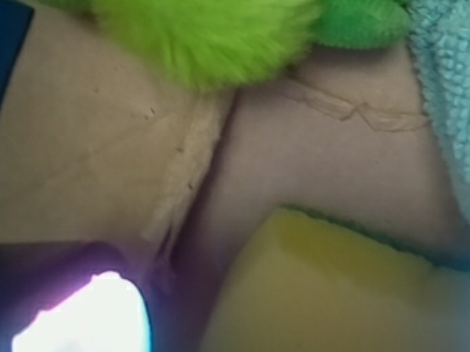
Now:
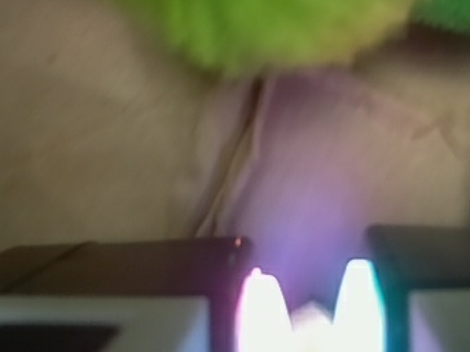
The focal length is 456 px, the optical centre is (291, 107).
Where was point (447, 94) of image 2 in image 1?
[364, 87]
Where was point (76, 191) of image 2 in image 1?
[120, 176]
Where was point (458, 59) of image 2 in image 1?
[369, 62]
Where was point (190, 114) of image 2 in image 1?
[188, 118]
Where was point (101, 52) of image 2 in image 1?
[127, 82]
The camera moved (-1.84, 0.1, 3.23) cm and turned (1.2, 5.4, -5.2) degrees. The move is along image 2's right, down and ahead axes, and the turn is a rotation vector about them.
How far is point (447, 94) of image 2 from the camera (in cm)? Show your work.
Same point in image 1: (364, 87)
Lens distortion: small
Without the rotation = (364, 87) rotated by (-1.2, -5.4, 5.2) degrees = (322, 101)
Parallax in x = 322 - 447 = -125 px
Pixels from centre = 322 - 291 = 31 px
Depth = (focal length * move right - pixels from centre * move ahead) / parallax = (456 * (-1.84) - 31 * 3.23) / (-125) = (-839.04 - 100.13) / (-125) = -939.17 / (-125) = 7.5 cm
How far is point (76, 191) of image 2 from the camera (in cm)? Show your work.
Same point in image 1: (120, 176)
Lens distortion: too large to triangulate
Depth by eye ≈ 7.2 cm
